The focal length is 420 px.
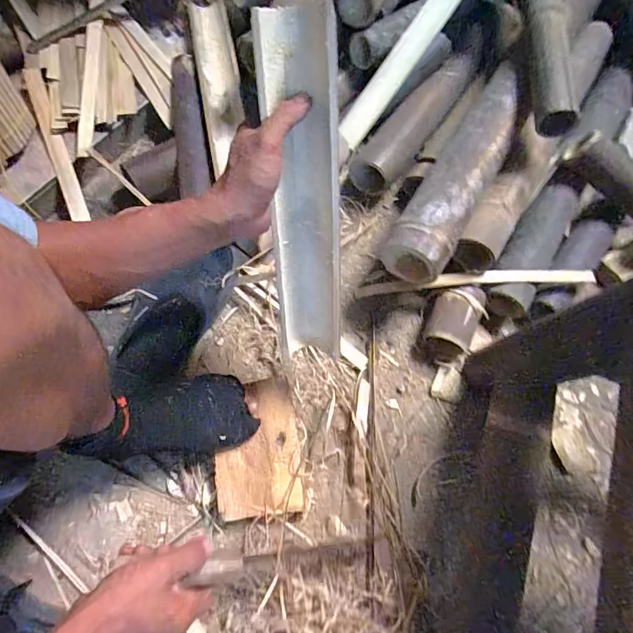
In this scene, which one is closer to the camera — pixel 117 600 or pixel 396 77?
pixel 117 600

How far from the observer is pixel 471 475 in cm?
57.7

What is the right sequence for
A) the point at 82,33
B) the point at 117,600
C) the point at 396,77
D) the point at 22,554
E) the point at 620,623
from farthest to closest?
1. the point at 396,77
2. the point at 82,33
3. the point at 22,554
4. the point at 117,600
5. the point at 620,623

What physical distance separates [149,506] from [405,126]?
693 millimetres

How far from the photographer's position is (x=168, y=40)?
0.692m

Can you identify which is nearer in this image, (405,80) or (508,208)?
(508,208)

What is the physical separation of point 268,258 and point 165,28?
47.5 centimetres

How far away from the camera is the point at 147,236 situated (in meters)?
0.347

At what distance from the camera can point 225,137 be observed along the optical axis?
0.636 meters

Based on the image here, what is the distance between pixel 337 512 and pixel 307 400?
0.149m

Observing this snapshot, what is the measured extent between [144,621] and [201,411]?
0.758 ft

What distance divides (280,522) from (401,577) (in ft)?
0.542

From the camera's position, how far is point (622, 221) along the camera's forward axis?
2.509 ft

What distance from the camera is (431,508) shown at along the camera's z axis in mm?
590

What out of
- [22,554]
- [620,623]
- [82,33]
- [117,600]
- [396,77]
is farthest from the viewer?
[396,77]

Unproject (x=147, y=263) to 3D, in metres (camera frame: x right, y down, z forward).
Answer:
(-0.148, -0.047, 0.356)

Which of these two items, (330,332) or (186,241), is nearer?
(186,241)

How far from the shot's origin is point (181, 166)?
2.138ft

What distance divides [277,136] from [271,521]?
44.2cm

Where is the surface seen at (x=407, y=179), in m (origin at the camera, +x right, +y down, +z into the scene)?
(0.151, -0.231, 0.712)

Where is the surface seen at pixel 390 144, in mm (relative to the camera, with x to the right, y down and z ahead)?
(120, -283, 688)

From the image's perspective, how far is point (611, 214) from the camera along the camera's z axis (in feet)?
2.497

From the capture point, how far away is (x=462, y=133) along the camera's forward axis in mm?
670
